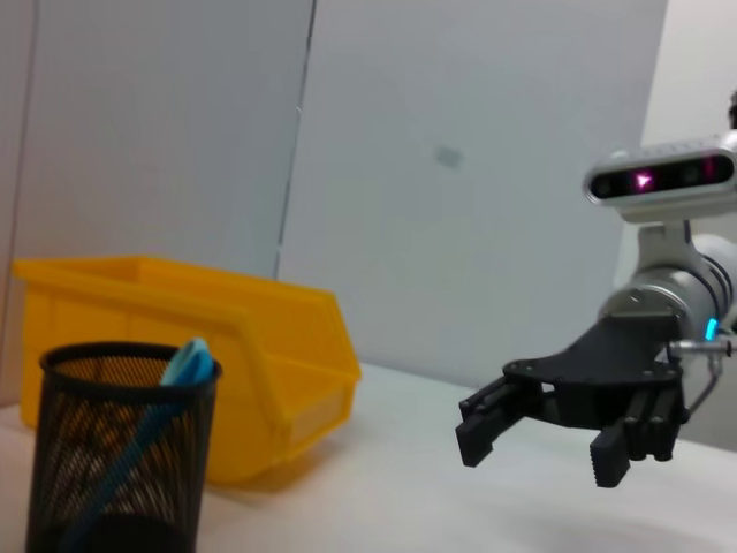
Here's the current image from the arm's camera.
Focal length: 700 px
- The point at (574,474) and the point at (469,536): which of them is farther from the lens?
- The point at (574,474).
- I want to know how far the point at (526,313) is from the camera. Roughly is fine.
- 807 mm.
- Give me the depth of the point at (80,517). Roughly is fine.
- 311 mm.
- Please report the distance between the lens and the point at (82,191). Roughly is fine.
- 577 mm.
